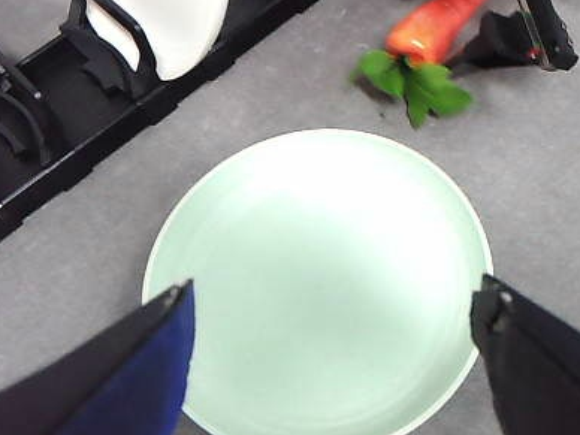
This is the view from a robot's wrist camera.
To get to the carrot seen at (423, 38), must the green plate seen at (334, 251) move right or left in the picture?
Right.

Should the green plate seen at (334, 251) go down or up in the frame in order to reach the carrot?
Up.

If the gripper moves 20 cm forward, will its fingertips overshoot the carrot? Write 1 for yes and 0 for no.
0

